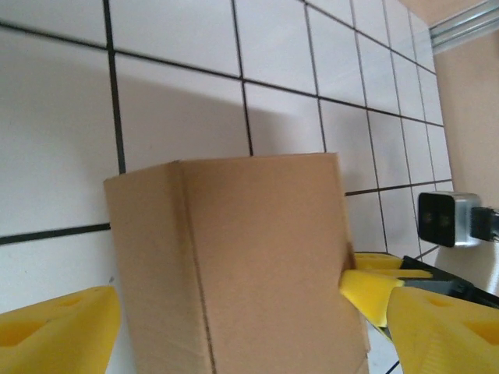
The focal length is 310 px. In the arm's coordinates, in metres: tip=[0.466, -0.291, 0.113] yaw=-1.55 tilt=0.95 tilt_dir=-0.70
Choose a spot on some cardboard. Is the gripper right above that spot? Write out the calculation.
Cardboard: pixel (235, 245)
Spot straight below the gripper: (193, 290)
Gap right in the picture ≈ 0.018 m
Gap up in the picture ≈ 0.017 m
Picture right, in the arm's axes = (cos(yaw), sin(yaw)) = (cos(-1.55), sin(-1.55)) = (0.021, -1.000)
Picture up, in the arm's axes = (-sin(yaw), cos(yaw)) = (1.000, 0.021)
Move = gap right × picture right + gap up × picture up = 0.018 × (0.021, -1.000) + 0.017 × (1.000, 0.021) = (0.017, -0.018) m
Target = tip + move = (0.466, -0.291) + (0.017, -0.018) = (0.483, -0.309) m
Length of the move = √(0.017² + (-0.018)²) = 0.025 m
Lined up (within 0.02 m)? 0.025 ≥ 0.02, so no
